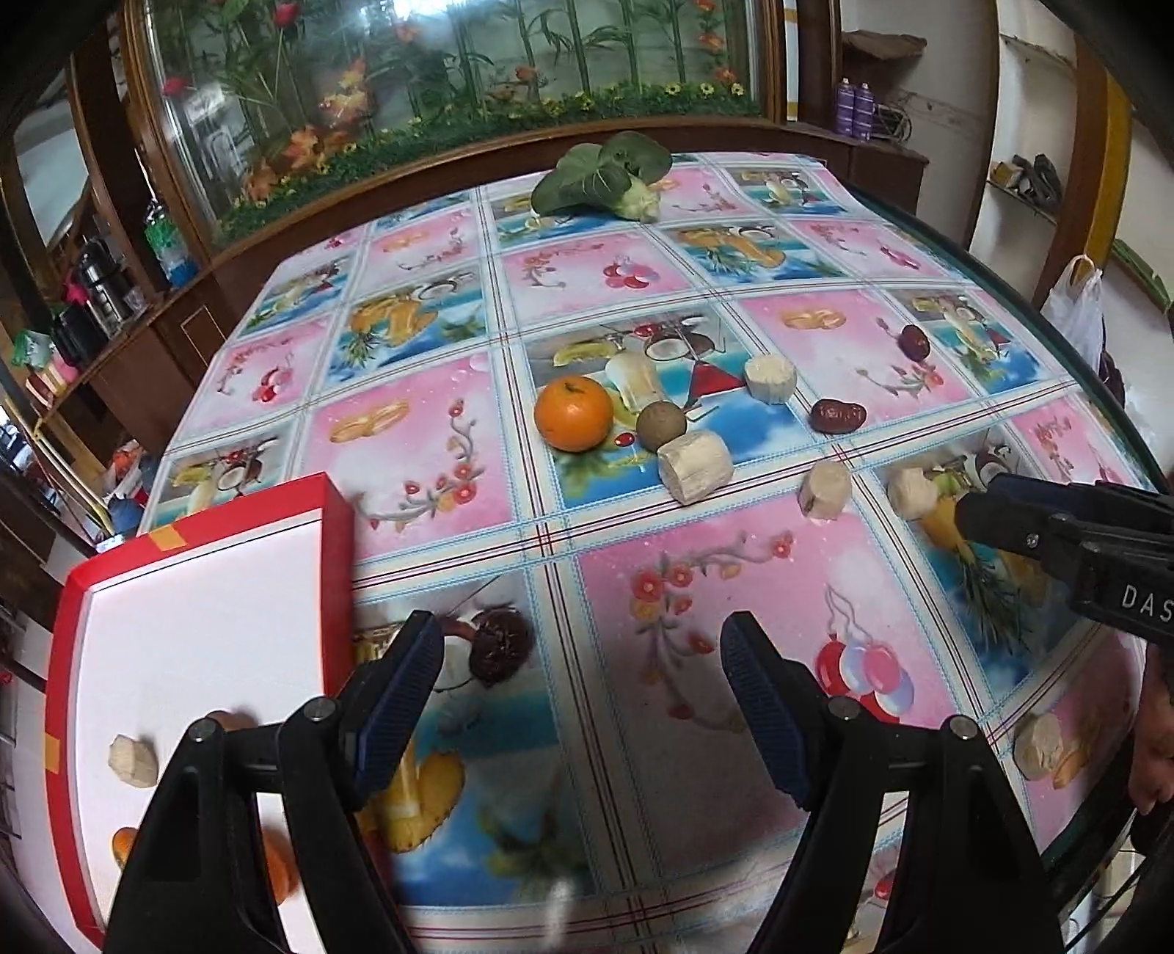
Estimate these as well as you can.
If the screen darkens row by row starting at the top, which of the dark round fruit located at column 503, row 641 or the pale sugarcane chunk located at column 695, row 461 goes dark first? Answer in JSON. Answer: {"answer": "the pale sugarcane chunk"}
If this photo were flipped top-to-bottom, would the pale sugarcane chunk appear to the right or left of the dark round fruit located at column 503, row 641? Answer in JSON. Answer: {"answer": "right"}
From the viewpoint of someone looking back toward the camera, is the pale sugarcane chunk right of the dark round fruit located at column 503, row 641? Answer in JSON. Answer: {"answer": "no"}
After turning this image 90 degrees to the left, is the red-rimmed white tray located at column 226, row 607 in the bottom or top half? Answer in JSON. Answer: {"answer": "bottom"}
